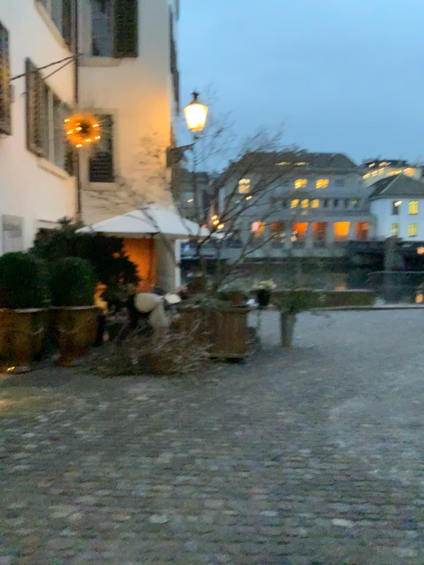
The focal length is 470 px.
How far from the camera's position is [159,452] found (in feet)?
10.6

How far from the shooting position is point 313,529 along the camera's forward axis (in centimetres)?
233

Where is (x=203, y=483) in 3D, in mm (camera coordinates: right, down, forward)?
(-47, 1235, 2795)

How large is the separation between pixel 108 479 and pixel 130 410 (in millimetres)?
1338

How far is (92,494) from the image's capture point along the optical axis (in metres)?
2.60

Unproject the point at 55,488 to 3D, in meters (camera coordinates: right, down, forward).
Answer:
(-0.88, 1.19, 2.65)

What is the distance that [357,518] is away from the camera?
2.46 meters

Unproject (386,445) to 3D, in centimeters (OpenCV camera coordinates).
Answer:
(130, 126, 348)

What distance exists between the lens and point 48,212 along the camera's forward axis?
282cm

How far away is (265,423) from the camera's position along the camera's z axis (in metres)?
3.91

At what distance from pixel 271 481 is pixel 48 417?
6.49 feet

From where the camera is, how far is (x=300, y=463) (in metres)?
3.13

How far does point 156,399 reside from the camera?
4.51 m

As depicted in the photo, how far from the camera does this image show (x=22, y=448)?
10.5 feet
